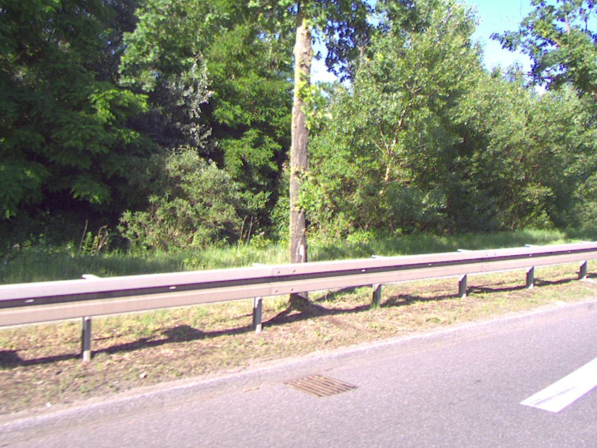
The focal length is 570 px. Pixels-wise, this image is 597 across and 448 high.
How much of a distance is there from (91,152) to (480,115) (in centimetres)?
1201

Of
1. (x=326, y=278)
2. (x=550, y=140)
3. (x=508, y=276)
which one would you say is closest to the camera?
(x=326, y=278)

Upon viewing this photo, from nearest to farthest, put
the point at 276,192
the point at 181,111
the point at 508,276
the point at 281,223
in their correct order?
the point at 508,276, the point at 181,111, the point at 281,223, the point at 276,192

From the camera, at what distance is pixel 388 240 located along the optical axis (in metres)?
15.9

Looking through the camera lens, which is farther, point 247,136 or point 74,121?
point 247,136

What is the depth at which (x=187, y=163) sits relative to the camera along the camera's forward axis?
1363 centimetres

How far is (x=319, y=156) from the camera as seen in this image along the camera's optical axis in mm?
18951

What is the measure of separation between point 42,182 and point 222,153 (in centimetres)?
582

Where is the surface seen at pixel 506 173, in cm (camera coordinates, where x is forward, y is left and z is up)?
(2311, -767, 186)

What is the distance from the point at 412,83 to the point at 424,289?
41.6ft

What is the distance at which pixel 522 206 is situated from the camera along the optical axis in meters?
25.8

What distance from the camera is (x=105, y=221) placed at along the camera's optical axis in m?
15.7

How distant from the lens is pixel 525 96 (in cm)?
2279

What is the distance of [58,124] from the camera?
489 inches

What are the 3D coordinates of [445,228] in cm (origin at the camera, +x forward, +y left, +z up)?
(2226, -525, -15)

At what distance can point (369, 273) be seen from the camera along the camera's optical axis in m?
6.95

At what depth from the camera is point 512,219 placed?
25.9 meters

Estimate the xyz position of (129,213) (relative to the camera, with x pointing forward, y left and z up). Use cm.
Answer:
(1245, 380, 22)

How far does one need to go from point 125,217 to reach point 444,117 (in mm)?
11149

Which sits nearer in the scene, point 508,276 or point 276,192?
point 508,276

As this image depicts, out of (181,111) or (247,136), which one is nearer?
(181,111)

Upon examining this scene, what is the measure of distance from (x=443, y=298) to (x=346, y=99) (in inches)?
500

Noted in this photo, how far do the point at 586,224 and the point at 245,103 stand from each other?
17.0 m
